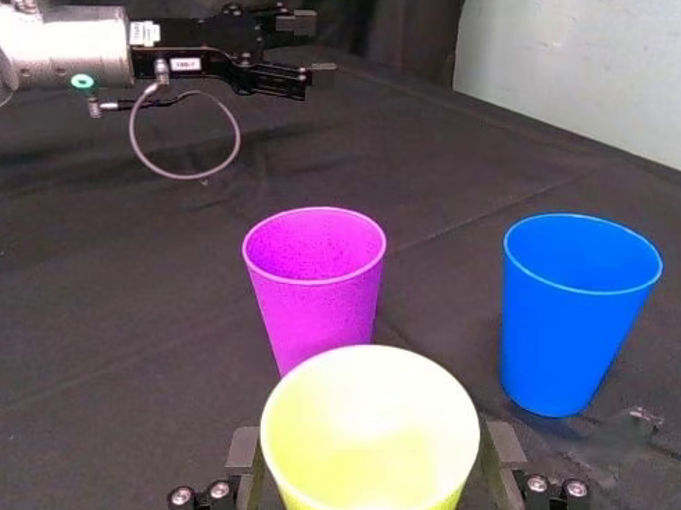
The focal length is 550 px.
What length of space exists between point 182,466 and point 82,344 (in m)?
0.11

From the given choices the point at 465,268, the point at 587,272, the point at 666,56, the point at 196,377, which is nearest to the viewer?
the point at 587,272

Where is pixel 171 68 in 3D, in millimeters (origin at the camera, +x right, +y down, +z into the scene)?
(-125, -138, 405)

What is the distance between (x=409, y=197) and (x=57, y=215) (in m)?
0.29

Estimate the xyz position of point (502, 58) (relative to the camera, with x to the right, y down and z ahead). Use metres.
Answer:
(0.280, -0.338, 0.949)

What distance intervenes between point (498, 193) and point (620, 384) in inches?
8.42

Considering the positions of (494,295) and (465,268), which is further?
(465,268)

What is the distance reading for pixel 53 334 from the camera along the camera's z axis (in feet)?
1.06

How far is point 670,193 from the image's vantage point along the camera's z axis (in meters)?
0.44

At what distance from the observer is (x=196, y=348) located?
30.8 centimetres

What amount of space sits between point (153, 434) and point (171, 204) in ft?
0.79

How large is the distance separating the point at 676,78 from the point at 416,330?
0.62m

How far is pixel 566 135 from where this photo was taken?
554 millimetres

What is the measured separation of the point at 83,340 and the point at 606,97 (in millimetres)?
778

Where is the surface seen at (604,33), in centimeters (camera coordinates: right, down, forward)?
(37.3, -31.3, 77.8)

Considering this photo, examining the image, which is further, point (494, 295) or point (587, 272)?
point (494, 295)

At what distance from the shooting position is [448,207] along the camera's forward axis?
438 millimetres

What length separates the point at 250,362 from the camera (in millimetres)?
298

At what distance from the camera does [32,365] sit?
0.30 metres

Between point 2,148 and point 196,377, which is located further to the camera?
point 2,148

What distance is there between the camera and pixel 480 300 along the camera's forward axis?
0.34 meters

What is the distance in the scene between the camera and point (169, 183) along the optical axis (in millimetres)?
489

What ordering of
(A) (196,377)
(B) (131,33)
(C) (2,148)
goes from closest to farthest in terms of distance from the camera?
(A) (196,377) < (B) (131,33) < (C) (2,148)
